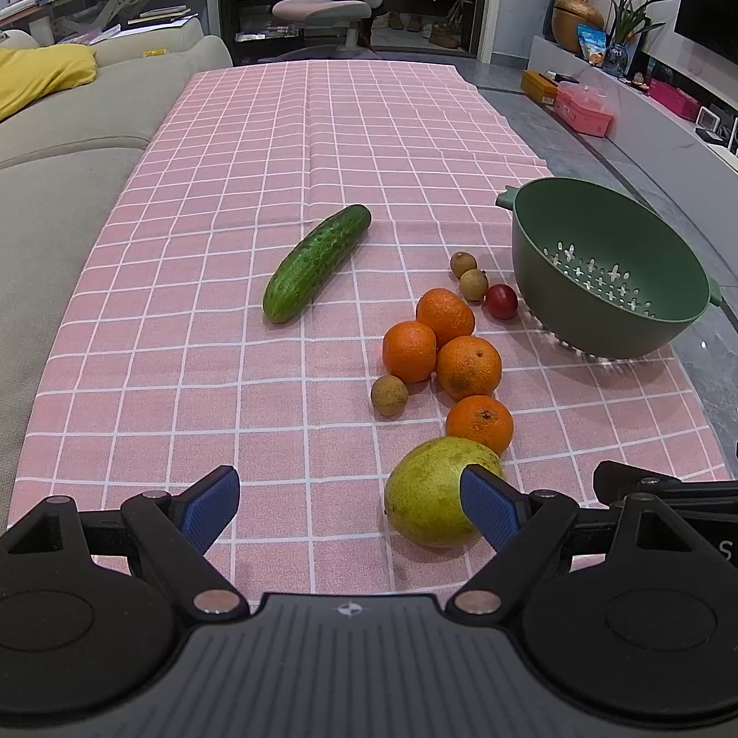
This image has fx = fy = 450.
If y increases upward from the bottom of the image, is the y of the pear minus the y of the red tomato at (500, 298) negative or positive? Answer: negative
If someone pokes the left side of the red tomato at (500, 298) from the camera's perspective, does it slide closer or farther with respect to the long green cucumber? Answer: farther
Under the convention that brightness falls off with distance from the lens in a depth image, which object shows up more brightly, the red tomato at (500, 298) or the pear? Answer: the pear
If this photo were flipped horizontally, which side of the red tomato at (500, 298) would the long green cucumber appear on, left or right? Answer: right
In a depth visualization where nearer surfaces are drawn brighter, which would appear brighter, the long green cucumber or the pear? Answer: the pear
